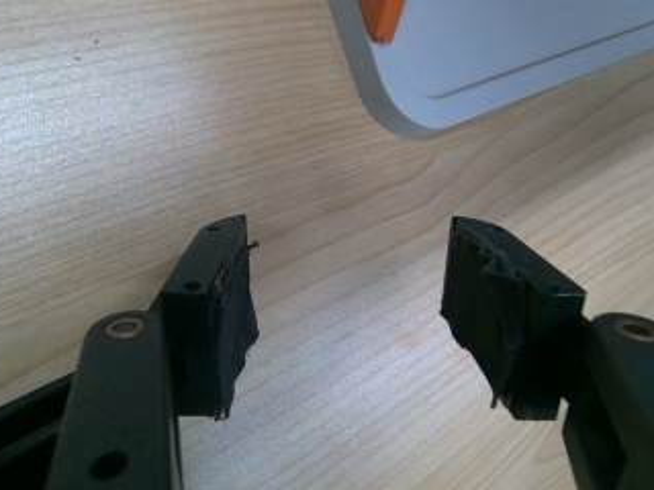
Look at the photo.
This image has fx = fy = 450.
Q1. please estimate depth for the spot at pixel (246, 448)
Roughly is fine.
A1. 13 cm

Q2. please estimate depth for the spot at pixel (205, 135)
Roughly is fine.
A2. 12 cm

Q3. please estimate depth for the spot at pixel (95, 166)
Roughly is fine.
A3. 11 cm

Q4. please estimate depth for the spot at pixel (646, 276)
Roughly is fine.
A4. 22 cm

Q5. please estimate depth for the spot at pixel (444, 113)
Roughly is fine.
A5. 14 cm

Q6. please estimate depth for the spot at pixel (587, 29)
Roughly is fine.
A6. 18 cm

